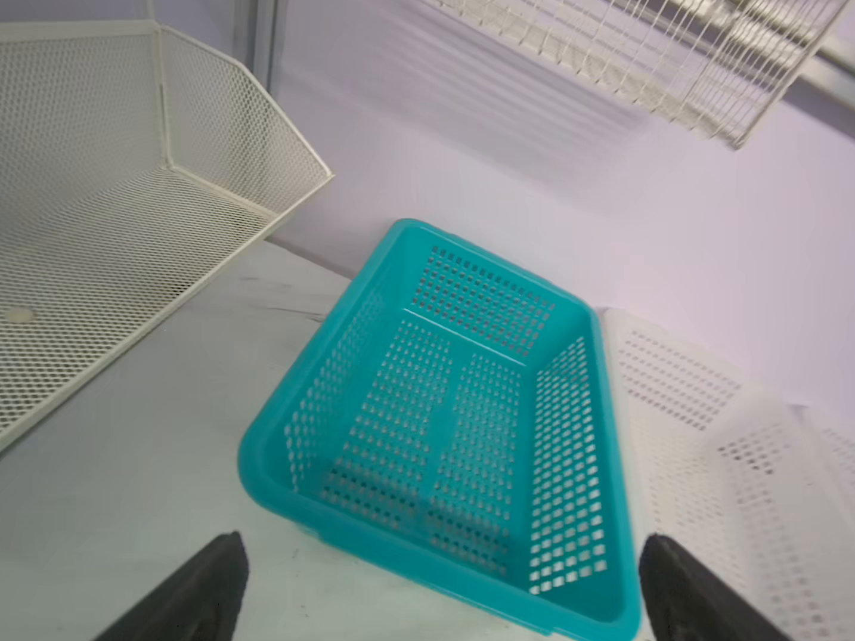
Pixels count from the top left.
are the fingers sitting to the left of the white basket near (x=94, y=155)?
No

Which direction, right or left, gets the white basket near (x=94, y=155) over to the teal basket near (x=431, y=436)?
Right

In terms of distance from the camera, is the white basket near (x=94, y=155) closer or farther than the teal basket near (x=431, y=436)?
Closer

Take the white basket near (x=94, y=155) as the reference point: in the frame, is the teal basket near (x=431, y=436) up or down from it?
Down

